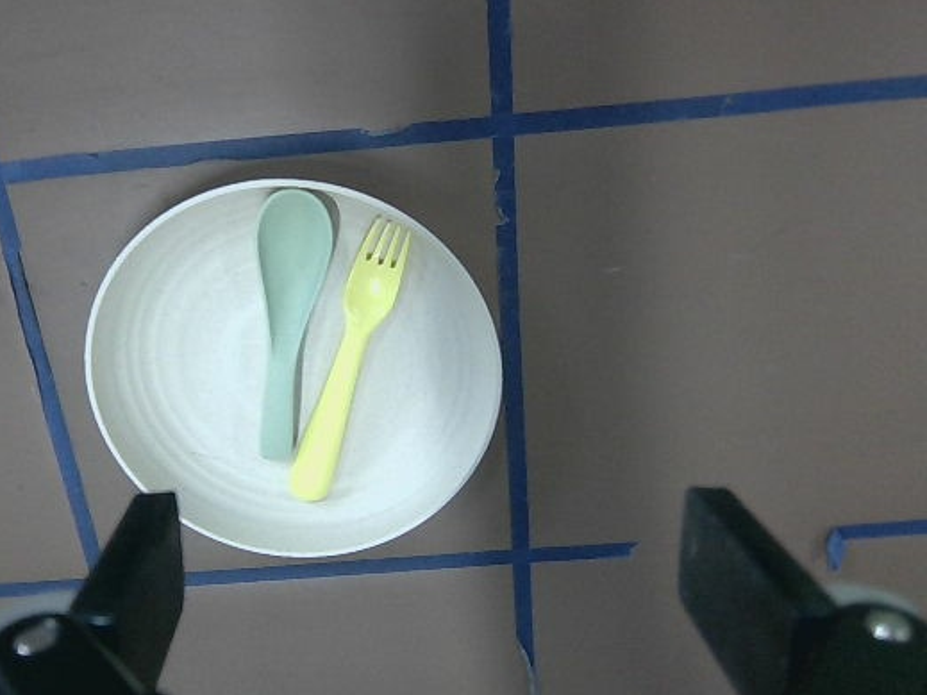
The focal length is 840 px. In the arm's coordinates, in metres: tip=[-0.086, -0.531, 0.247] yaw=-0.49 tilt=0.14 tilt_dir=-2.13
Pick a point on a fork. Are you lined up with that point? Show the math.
Fork: pixel (377, 268)
Where the gripper would land: (411, 223)
Error right in the picture ≈ -0.016 m
Error up in the picture ≈ -0.025 m
Picture right, in the arm's axes = (cos(yaw), sin(yaw)) = (cos(-0.49), sin(-0.49)) = (0.882, -0.471)
Picture up, in the arm's axes = (-sin(yaw), cos(yaw)) = (0.471, 0.882)
Move = error right · picture right + error up · picture up = -0.016 · (0.882, -0.471) + (-0.025) · (0.471, 0.882) = (-0.026, -0.015) m
New position = tip + move = (-0.086, -0.531) + (-0.026, -0.015) = (-0.112, -0.546) m
Length of the move = √((-0.026)² + (-0.015)²) = 0.030 m
Lined up (within 0.02 m)? 0.030 ≥ 0.02, so no
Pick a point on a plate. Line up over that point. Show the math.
Plate: pixel (179, 322)
Where the gripper would land: (411, 223)
Error right in the picture ≈ -0.114 m
Error up in the picture ≈ -0.055 m
Picture right, in the arm's axes = (cos(yaw), sin(yaw)) = (cos(-0.49), sin(-0.49)) = (0.882, -0.471)
Picture up, in the arm's axes = (-sin(yaw), cos(yaw)) = (0.471, 0.882)
Move = error right · picture right + error up · picture up = -0.114 · (0.882, -0.471) + (-0.055) · (0.471, 0.882) = (-0.126, 0.005) m
New position = tip + move = (-0.086, -0.531) + (-0.126, 0.005) = (-0.212, -0.526) m
Length of the move = √((-0.126)² + 0.005²) = 0.126 m
Lined up before moving (within 0.02 m)? 0.126 ≥ 0.02, so no
